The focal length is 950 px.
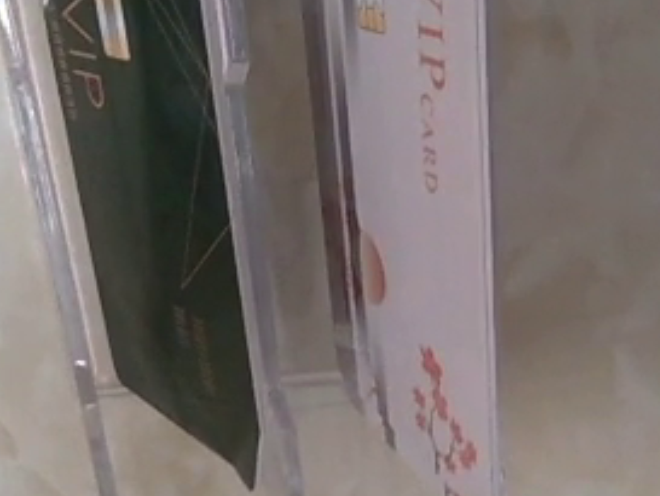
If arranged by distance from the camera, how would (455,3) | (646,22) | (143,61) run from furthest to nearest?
(646,22)
(143,61)
(455,3)

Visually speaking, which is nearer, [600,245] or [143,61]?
[143,61]

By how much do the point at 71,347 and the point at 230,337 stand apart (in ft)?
0.213

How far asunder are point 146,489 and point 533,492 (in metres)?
0.089

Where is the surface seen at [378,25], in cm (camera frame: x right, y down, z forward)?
(0.7, -3.1, 13.4)

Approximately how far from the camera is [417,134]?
0.132 meters

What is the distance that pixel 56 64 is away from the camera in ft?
0.564

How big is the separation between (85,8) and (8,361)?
86 millimetres

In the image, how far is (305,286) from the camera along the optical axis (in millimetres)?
198

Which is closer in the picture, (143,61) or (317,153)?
(143,61)

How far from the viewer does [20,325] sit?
8.00 inches

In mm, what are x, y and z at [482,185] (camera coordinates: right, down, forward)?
(20, -8, 122)

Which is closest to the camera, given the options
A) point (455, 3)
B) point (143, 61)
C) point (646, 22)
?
point (455, 3)

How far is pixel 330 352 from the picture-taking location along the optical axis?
201 mm

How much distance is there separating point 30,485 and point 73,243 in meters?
0.061

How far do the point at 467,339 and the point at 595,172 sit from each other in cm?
7.0

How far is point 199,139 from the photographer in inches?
5.54

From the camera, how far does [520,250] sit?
195 millimetres

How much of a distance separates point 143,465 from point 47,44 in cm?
9.4

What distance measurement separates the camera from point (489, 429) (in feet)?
0.443

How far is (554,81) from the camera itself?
18.2 cm

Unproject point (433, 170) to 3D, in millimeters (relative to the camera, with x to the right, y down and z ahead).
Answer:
(14, -11, 130)
